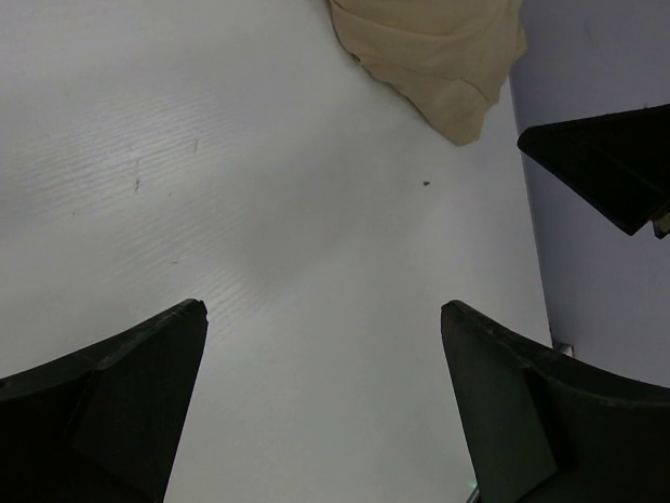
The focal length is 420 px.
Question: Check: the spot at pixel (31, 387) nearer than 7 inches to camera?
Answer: yes

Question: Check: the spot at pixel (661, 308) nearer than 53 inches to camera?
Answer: yes

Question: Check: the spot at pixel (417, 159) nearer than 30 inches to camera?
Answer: yes

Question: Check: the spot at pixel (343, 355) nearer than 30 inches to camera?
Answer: yes

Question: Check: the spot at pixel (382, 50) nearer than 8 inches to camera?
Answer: no

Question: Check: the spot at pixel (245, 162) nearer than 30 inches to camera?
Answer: yes

